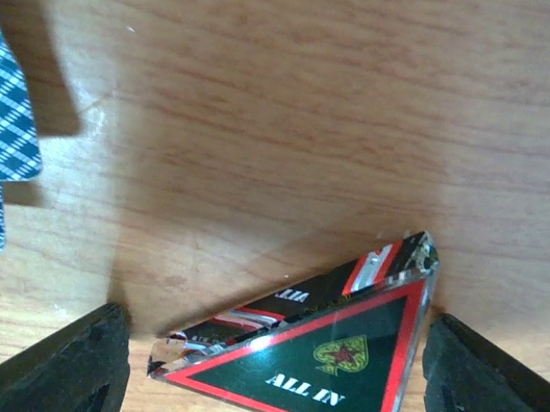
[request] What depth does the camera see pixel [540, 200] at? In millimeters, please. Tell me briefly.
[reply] Around 77 millimetres.
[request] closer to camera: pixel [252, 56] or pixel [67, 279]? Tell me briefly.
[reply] Pixel [252, 56] is the nearer one.
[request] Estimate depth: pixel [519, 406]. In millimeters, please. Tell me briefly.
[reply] It's roughly 62 millimetres from the lens.
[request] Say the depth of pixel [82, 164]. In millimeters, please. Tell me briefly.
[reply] Looks like 74 millimetres.
